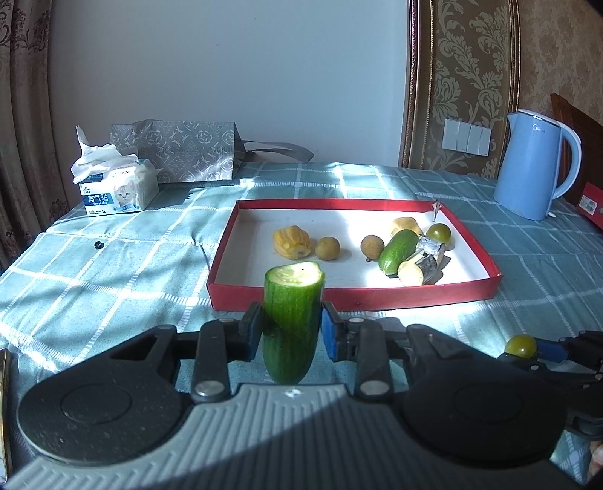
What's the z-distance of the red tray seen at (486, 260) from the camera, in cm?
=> Roughly 28 centimeters.
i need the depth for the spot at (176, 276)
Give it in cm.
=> Roughly 29 centimeters.
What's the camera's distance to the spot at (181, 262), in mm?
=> Roughly 317 millimeters.
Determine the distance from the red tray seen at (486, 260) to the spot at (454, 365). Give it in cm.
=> Roughly 28 centimeters.
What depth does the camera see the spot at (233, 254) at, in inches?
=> Roughly 13 inches.
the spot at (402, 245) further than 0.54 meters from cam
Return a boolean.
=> False
